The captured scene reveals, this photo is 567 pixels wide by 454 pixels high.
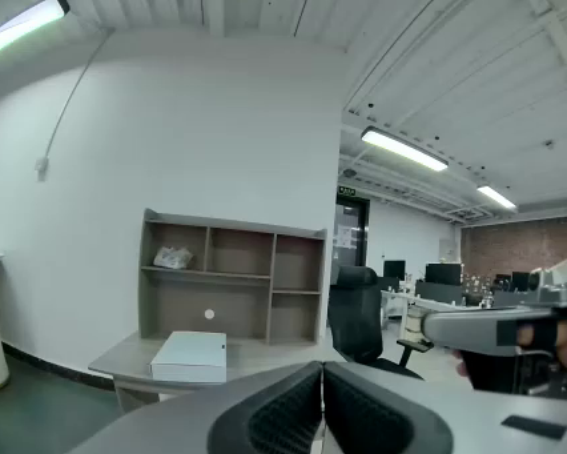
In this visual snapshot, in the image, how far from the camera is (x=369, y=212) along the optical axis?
406.8cm

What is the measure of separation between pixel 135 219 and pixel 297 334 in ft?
3.595

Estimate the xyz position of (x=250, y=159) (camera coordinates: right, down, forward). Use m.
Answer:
(-0.187, -0.386, 1.153)

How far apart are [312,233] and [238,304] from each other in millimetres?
542

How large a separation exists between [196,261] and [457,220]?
6021mm

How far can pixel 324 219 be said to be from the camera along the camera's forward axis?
116.6cm

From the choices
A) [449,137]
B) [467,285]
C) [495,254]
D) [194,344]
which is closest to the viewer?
[194,344]

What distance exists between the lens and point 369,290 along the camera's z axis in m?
1.377

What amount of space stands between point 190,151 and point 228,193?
13.31 inches

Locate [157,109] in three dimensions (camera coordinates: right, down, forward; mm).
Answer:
(-781, -740, 1124)

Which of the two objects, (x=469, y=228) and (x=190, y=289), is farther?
(x=469, y=228)

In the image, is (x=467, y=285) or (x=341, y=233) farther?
(x=341, y=233)

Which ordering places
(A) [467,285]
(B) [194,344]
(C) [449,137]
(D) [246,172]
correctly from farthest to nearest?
(C) [449,137] → (A) [467,285] → (D) [246,172] → (B) [194,344]

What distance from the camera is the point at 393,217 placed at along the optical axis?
4157mm

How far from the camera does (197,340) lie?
0.748 metres

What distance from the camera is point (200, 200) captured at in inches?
42.39

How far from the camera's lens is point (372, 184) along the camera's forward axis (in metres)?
3.923

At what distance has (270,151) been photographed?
1.180 meters

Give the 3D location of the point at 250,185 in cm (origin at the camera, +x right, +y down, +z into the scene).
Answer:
(-18.0, -22.9, 112.9)

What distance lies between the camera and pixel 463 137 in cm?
194.8

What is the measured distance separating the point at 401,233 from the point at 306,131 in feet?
12.776

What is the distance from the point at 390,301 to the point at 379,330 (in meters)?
2.592
